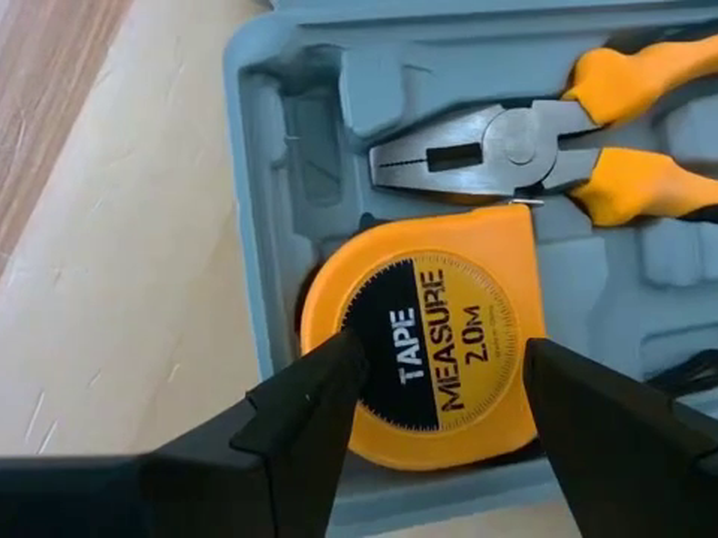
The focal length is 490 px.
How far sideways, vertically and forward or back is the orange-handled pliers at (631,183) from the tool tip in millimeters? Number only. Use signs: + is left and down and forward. (-46, -36, 24)
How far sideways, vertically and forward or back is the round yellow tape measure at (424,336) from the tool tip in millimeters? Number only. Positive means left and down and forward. (6, -6, -1)
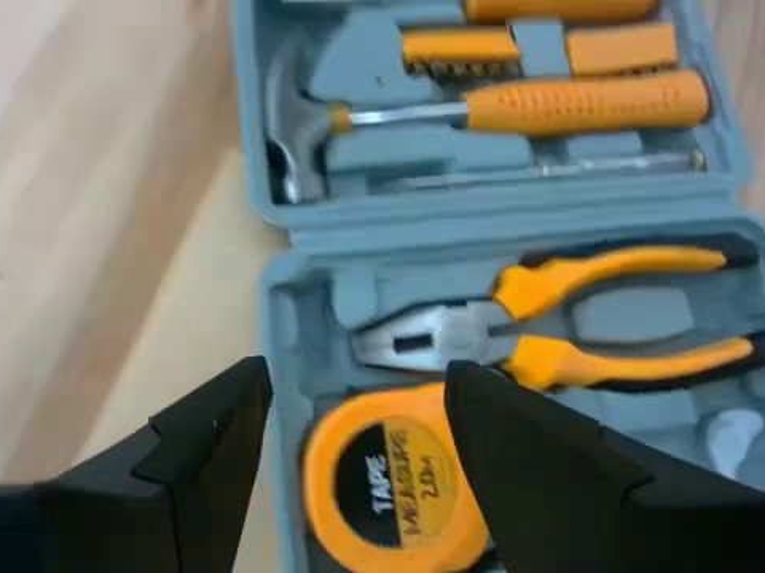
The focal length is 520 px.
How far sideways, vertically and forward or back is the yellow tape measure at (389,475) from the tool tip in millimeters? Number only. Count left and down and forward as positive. (-13, 57, 39)
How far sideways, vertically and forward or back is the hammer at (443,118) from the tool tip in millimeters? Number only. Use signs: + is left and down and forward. (-40, -50, 123)
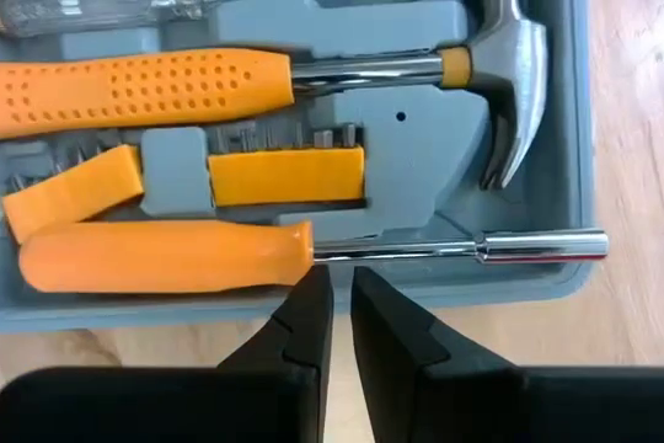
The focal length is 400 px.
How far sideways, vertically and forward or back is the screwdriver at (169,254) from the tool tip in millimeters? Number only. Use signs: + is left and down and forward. (55, -3, 15)
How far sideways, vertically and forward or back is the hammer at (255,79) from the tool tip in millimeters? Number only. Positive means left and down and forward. (29, -53, 33)
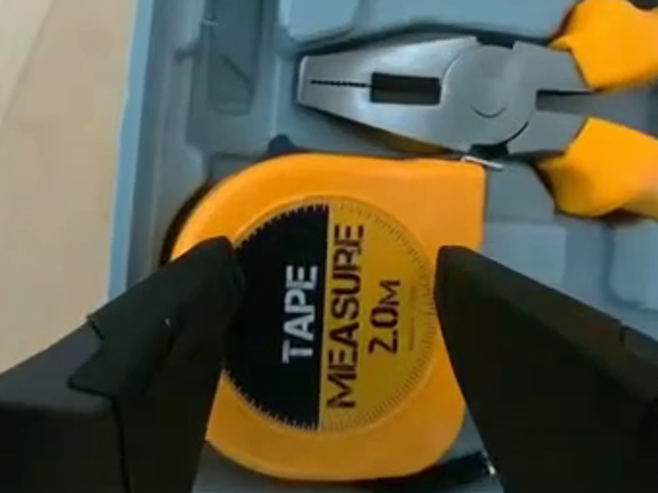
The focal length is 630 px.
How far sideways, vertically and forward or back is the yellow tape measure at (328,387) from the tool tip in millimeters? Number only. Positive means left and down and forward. (3, 14, -13)
